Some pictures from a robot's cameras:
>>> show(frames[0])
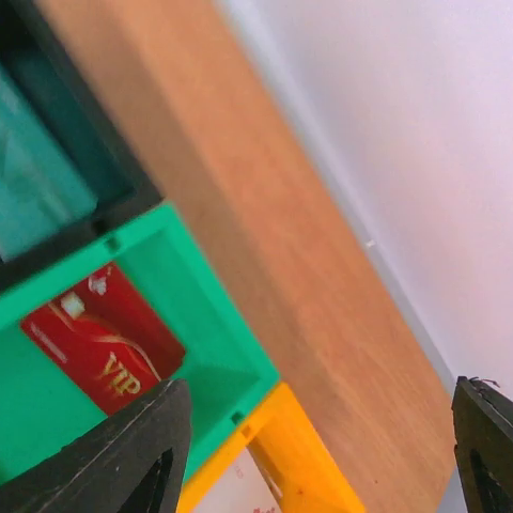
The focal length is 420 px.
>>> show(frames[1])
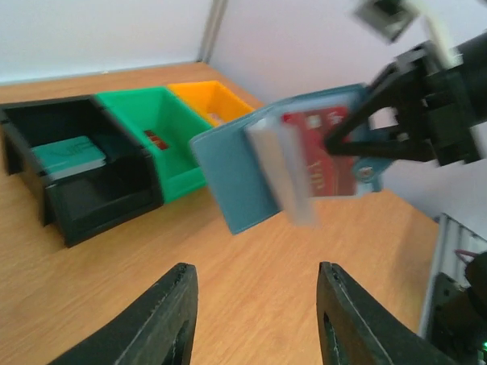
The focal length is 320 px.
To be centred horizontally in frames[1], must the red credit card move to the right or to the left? left
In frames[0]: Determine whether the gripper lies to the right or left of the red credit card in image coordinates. right
